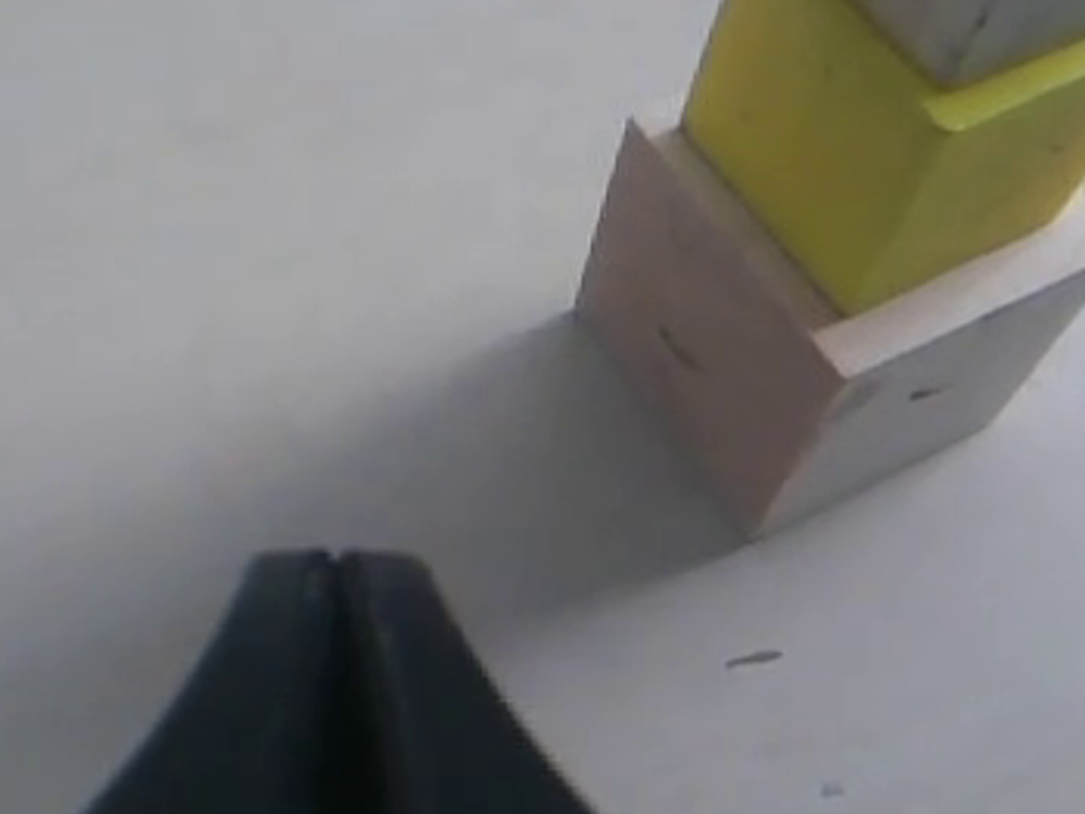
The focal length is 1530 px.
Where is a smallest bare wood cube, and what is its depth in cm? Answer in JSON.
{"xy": [797, 405], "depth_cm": 33.4}
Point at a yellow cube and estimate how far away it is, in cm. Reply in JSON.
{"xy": [887, 175], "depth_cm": 29.3}
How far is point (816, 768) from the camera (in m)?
0.348
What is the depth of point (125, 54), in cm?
46.9
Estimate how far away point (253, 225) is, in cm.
43.2
